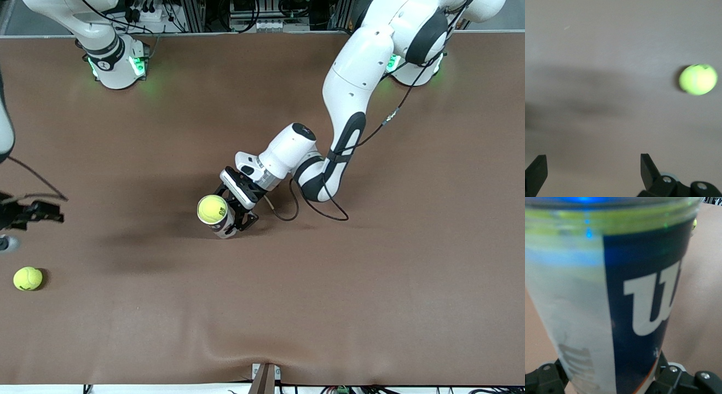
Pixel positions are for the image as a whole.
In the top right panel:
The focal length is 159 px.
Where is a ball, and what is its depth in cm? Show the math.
Pixel: (698, 79)
Edge pixels: (698, 64), (698, 95)
Span in pixels = 95 - 64 = 31 px
True span ≈ 6.6 cm
Depth = focal length × true span / span in pixels = 159 × 6.6 / 31 = 33.9 cm
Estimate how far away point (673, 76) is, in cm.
37.9
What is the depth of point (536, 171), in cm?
12.4
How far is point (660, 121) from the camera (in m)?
0.40
